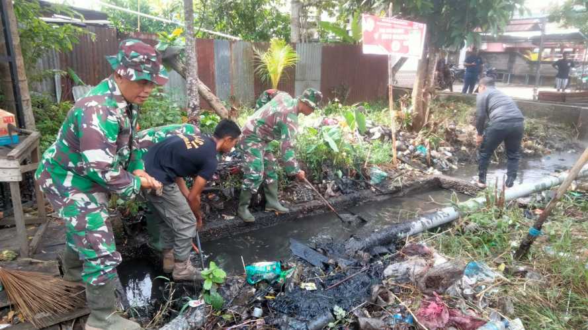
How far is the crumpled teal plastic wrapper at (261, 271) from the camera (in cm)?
331.4
